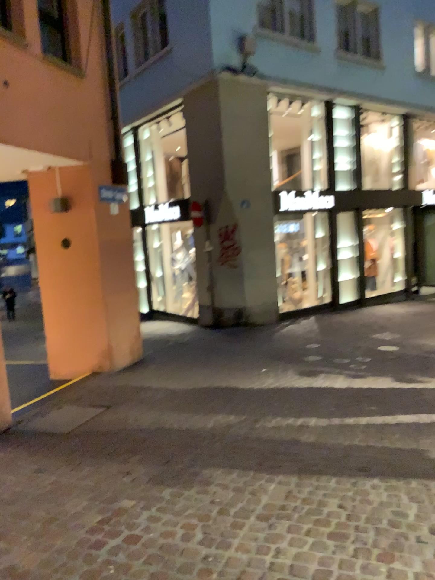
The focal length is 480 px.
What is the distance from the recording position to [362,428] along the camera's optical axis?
403cm

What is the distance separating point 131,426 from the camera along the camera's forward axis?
429 cm

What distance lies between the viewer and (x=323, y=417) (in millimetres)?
4348

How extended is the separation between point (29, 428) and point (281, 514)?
2548 millimetres

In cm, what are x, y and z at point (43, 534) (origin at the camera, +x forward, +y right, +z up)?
(259, -93, -134)

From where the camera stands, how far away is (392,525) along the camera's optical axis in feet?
8.42

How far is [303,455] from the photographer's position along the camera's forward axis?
3541 mm

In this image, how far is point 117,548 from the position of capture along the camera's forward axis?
244 centimetres

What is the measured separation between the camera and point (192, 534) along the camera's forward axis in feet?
8.38

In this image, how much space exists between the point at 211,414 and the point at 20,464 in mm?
1709

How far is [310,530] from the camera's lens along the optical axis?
101 inches

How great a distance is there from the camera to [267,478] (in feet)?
10.5

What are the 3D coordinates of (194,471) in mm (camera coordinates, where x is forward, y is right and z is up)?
(3346, -150, -1299)

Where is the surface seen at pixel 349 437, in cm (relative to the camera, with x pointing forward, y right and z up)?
(385, 106, -122)
